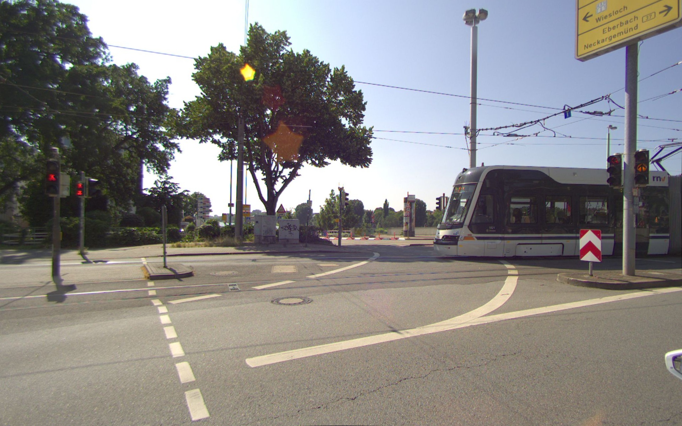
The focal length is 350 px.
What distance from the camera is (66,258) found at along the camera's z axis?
11.9 m

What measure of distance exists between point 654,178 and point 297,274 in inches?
628

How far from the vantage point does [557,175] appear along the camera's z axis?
13965mm

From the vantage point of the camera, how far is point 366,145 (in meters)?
25.6

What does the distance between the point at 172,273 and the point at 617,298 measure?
9.80m

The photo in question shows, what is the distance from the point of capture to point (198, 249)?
15.0m

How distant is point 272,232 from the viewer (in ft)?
64.9

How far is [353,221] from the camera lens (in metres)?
58.9

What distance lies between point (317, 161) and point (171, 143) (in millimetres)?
18146

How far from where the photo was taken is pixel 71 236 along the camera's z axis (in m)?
16.5

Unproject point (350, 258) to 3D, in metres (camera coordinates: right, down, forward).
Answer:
(0.24, 1.50, 12.78)

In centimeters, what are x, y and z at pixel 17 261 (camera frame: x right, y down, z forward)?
(-1050, 141, 1125)

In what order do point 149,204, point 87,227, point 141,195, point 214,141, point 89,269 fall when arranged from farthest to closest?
point 141,195 > point 149,204 > point 214,141 > point 87,227 > point 89,269

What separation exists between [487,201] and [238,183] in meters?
13.3

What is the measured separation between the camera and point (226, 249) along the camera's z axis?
15460 mm

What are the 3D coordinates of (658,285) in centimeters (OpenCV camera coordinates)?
(707, 151, 785)

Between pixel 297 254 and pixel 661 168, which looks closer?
pixel 297 254

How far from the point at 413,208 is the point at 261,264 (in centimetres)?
3122

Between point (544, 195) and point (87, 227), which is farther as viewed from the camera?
point (87, 227)

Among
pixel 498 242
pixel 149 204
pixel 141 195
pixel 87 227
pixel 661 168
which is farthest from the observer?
pixel 141 195

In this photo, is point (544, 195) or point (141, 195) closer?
point (544, 195)

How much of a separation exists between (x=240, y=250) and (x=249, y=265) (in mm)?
5069

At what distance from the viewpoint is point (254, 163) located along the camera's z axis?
2586 cm
